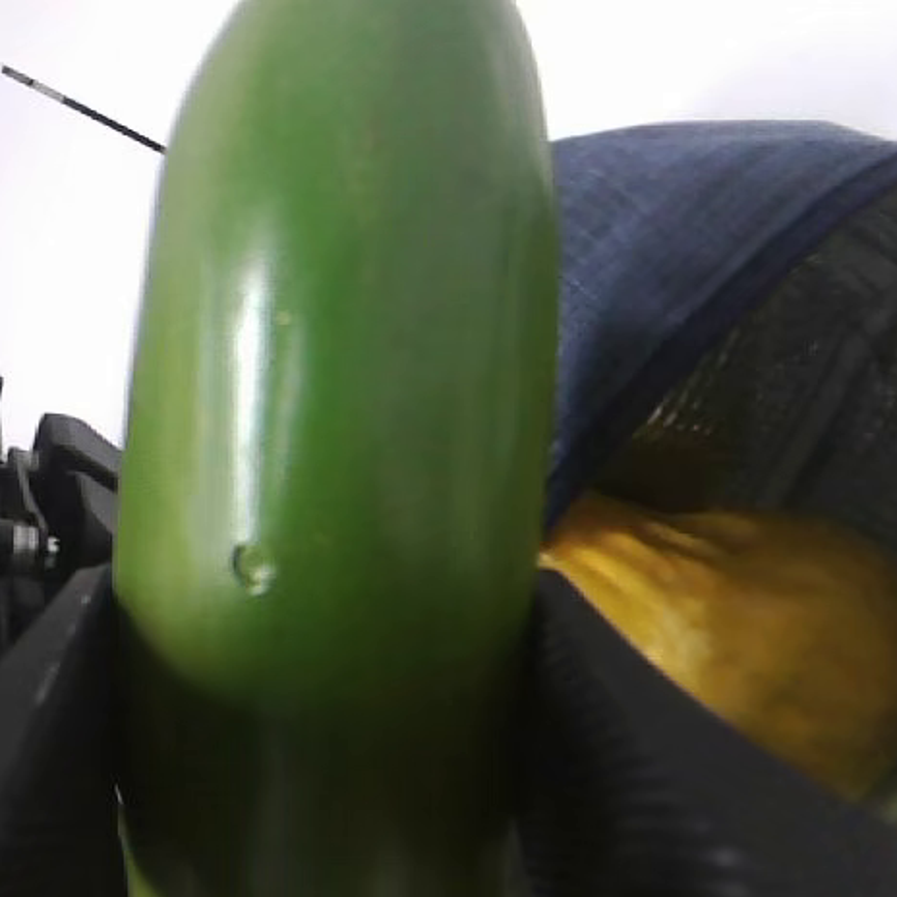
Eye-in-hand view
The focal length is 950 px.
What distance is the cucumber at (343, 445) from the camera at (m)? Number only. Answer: 0.085
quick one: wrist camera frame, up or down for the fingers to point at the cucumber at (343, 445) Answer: up
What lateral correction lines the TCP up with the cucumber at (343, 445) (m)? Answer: 0.002 to the right
